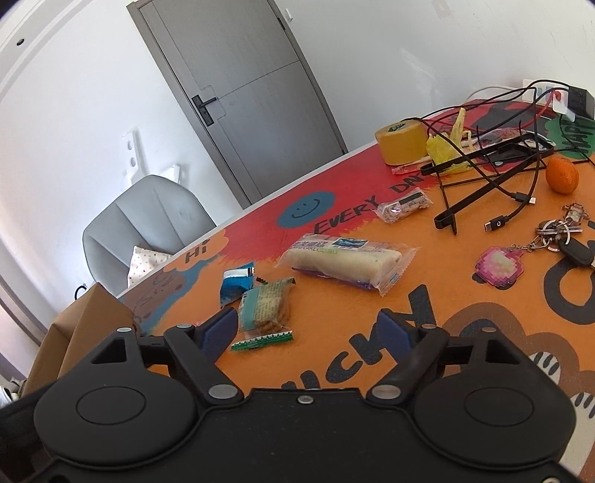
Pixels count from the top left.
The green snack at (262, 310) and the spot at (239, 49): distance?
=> 183.9cm.
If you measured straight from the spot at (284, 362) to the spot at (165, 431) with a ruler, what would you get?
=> 18.9cm.
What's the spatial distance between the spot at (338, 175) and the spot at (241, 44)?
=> 160.8cm.
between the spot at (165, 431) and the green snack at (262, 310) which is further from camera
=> The green snack at (262, 310).
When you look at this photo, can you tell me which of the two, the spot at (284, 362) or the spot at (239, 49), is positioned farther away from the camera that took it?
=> The spot at (239, 49).
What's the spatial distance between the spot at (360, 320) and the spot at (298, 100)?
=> 183.0cm.
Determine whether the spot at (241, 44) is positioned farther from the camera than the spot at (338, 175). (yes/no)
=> Yes.
